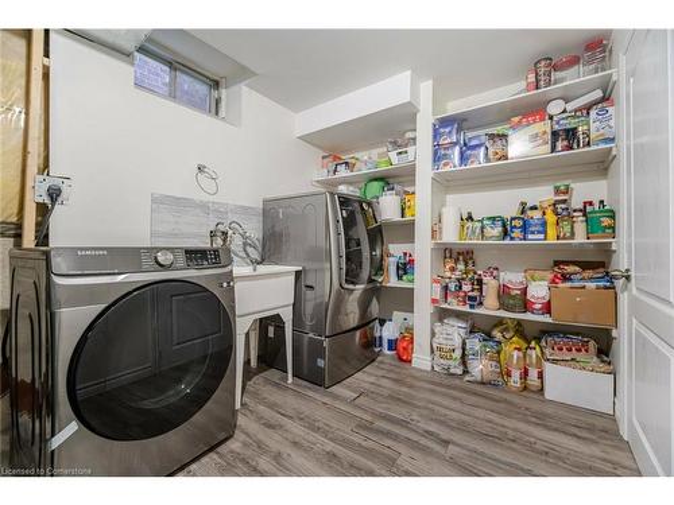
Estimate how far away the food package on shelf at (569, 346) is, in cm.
174.3
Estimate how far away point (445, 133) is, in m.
2.155
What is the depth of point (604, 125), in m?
1.614
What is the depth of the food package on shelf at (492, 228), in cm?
202.0
